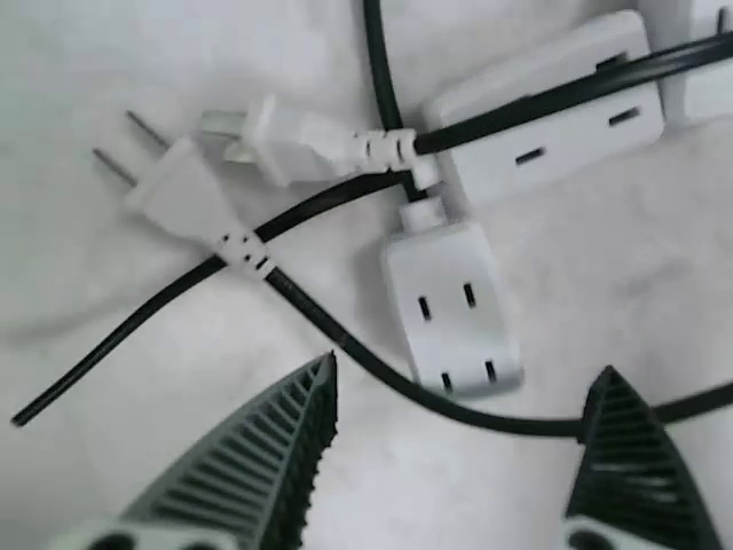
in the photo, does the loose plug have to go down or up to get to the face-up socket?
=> down
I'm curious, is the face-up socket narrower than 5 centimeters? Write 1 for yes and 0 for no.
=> 1
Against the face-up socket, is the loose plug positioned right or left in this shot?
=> left
